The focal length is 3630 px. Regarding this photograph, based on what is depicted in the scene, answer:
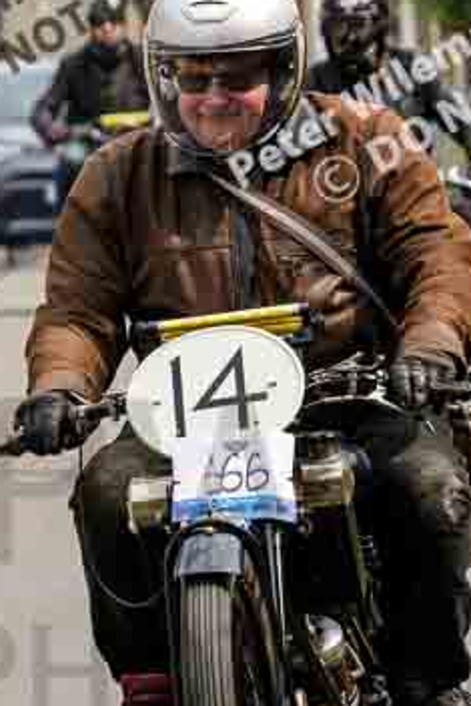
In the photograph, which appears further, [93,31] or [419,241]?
[93,31]

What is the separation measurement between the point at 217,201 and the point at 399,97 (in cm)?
713

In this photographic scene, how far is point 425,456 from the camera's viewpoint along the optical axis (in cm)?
636

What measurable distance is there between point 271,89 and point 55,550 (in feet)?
19.2

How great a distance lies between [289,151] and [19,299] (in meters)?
17.8

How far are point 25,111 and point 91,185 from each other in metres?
26.1

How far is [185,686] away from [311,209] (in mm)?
1091

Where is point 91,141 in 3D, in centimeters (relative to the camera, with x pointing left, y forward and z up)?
(86, 2154, 126)

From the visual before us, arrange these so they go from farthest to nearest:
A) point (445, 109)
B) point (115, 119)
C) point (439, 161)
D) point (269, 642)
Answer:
point (115, 119)
point (439, 161)
point (445, 109)
point (269, 642)

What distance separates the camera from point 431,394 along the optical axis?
6217 millimetres

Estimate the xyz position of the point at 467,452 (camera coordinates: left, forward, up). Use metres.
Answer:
(-0.43, 6.67, -0.18)

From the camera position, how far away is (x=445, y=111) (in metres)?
13.6

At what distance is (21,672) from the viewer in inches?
387

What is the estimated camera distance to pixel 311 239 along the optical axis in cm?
645

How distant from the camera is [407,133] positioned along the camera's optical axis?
6.73 m

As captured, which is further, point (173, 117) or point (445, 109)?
point (445, 109)

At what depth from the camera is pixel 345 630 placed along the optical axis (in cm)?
641

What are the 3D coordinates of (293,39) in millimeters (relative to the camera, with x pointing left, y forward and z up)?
(-104, 6461, 559)

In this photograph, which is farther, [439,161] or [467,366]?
[439,161]

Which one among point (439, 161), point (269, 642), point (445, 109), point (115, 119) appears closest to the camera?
point (269, 642)

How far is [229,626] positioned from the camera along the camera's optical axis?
5.82m

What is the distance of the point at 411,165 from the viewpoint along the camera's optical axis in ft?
21.7

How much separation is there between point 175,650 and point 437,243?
107 cm
